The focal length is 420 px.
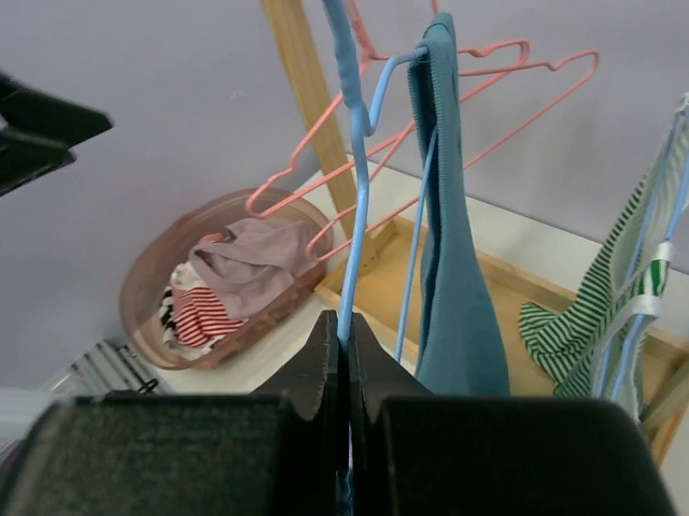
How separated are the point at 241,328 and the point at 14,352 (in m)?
0.45

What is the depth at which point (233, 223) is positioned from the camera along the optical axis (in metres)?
0.96

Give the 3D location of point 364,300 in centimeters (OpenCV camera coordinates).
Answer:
(3.0, 7.3, 81.6)

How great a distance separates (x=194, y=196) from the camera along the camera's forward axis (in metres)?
0.93

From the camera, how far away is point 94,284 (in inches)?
33.05

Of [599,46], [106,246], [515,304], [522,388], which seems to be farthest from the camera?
[106,246]

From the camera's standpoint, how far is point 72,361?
2.871 ft

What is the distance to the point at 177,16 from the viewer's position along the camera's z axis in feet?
2.46

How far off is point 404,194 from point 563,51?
0.46 m

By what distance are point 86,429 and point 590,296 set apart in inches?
26.50

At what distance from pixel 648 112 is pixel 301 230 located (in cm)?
59.0

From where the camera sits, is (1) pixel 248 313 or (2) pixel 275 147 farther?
(2) pixel 275 147

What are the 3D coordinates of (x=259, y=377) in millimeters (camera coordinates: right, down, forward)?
(-161, 210, 764)

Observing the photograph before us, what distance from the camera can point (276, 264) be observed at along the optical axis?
0.80m

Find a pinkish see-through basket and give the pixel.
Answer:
(131,292)

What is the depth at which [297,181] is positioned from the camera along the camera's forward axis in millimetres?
1136

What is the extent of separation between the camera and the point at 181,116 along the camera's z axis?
831 millimetres

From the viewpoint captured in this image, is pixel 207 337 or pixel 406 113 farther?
pixel 406 113
